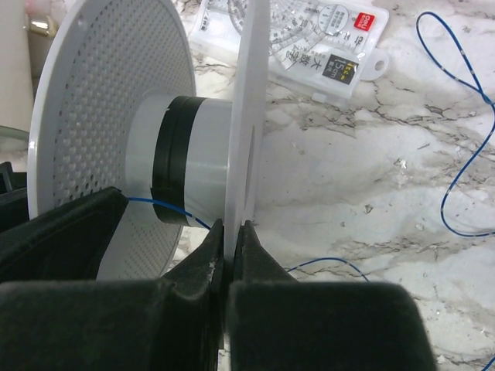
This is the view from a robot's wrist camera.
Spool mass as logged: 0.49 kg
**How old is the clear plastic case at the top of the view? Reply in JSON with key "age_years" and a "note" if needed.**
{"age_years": null, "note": "can't tell the age from the photo"}

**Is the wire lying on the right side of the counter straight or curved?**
curved

**Compute the distance along the gripper's forward axis from the finger tips to the spool at column 109, row 101. Give it in metres.**
0.032m

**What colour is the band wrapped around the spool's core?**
black

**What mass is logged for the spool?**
0.49 kg

